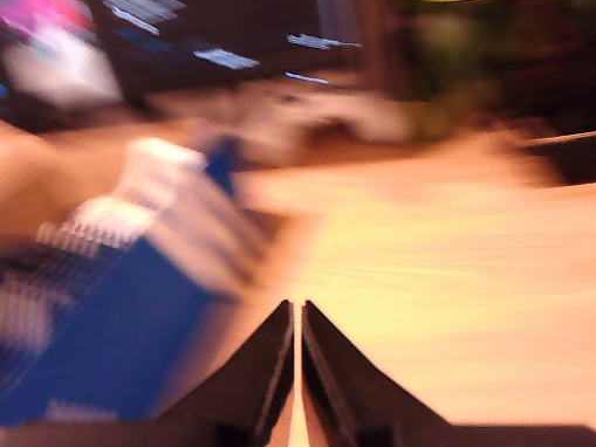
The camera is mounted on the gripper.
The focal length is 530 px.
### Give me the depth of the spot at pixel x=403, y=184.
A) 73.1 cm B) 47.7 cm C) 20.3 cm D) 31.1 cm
B) 47.7 cm

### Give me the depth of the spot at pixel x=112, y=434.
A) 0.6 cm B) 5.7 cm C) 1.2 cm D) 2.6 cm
B) 5.7 cm

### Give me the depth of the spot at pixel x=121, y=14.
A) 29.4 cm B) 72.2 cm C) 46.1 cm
C) 46.1 cm

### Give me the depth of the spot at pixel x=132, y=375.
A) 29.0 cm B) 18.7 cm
A) 29.0 cm

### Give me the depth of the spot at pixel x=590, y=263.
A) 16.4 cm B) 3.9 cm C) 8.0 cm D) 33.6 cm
D) 33.6 cm

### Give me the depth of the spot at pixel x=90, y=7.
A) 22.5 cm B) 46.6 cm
B) 46.6 cm

